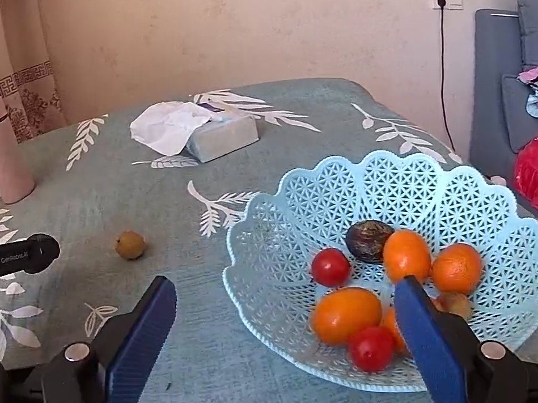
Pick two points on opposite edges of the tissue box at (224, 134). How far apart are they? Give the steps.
Physical size ≈ 6.9 cm
Edges: (216, 158), (233, 110)
Apparent size = √((233 - 216)² + (158 - 110)²) = 51 px
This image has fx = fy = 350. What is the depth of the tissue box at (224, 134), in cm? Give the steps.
Depth = focal length × physical size / apparent size = 350 × 6.9 / 51 = 47.4 cm
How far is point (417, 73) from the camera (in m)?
1.325
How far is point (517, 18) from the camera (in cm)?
115.1
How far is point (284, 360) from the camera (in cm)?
20.4
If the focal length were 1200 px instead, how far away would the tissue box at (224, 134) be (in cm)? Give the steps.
Depth = focal length × physical size / apparent size = 1200 × 6.9 / 51 = 162.4 cm
